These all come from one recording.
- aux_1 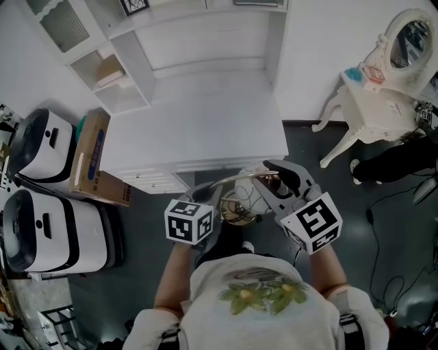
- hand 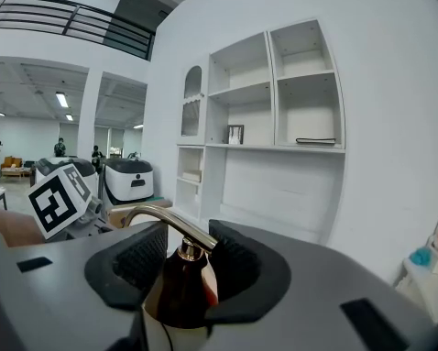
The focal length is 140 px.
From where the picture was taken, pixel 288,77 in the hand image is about 507mm away.
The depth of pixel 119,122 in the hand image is 3311mm.
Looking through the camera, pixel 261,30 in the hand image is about 513mm away.
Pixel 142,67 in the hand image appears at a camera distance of 1629mm.
